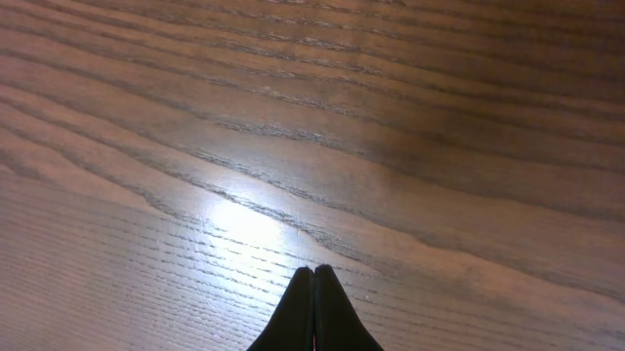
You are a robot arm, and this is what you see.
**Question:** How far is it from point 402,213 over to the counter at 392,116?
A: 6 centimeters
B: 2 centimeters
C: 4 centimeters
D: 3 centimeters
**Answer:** C

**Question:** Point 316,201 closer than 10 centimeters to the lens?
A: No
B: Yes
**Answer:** A

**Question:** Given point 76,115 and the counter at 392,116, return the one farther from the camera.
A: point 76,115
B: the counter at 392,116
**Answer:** A

